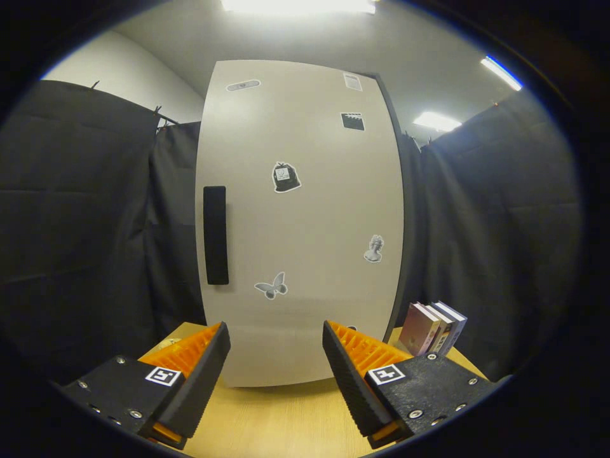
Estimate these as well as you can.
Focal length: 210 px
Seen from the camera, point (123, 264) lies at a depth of 25.4 in.
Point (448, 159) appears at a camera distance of 42.1 in.
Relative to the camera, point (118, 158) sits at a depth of 24.1 in.
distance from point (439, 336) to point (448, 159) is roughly 48.1 in
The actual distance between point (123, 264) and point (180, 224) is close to 13.9 in.
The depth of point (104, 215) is 22.1 in.
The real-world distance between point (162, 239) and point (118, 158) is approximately 20.4 in.
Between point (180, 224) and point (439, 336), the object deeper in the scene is point (180, 224).
